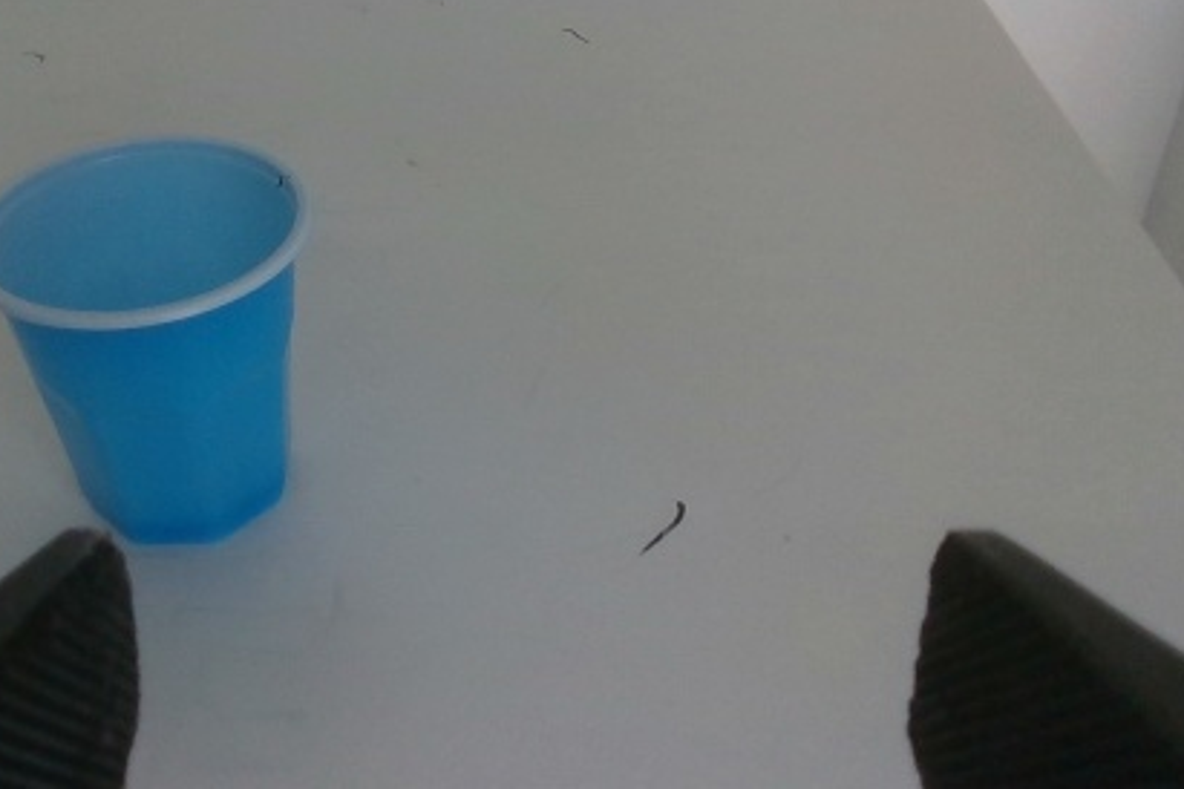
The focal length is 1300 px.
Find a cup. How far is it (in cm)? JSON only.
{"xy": [133, 246], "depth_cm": 31.9}
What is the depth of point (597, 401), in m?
0.35
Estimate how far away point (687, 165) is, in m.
0.45
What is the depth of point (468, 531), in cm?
31.4
